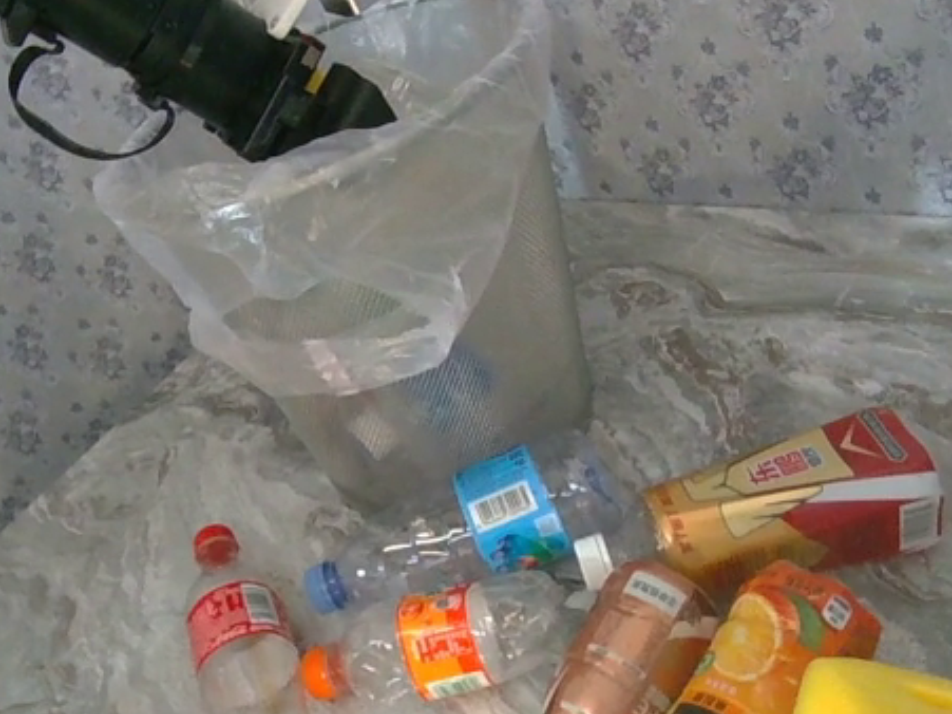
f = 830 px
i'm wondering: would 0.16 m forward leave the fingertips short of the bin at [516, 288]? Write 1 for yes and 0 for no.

1

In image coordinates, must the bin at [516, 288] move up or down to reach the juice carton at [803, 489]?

Down.

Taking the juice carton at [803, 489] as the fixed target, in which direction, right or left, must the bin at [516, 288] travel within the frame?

Right.

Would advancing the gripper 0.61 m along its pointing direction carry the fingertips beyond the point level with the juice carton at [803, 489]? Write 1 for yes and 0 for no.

1

